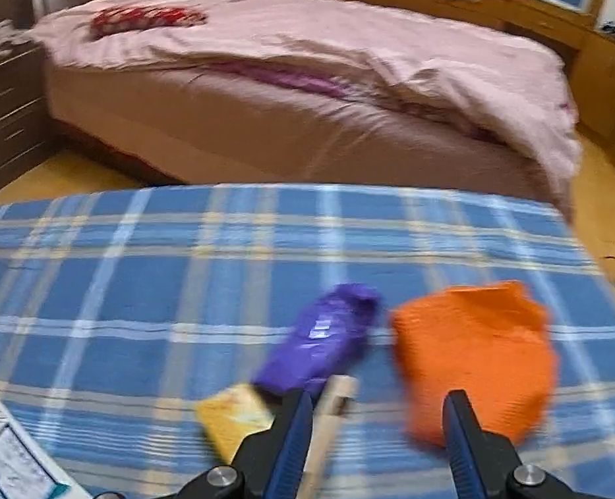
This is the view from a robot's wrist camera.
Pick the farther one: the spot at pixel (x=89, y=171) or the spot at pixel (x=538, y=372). the spot at pixel (x=89, y=171)
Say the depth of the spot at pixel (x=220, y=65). 949 millimetres
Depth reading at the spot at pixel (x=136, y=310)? 223 millimetres
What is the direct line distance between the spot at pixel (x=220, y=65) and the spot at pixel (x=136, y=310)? 893 millimetres
